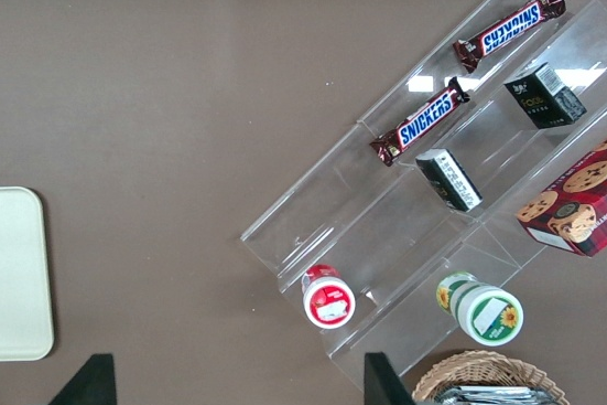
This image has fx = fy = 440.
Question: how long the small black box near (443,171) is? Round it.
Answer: 3 inches

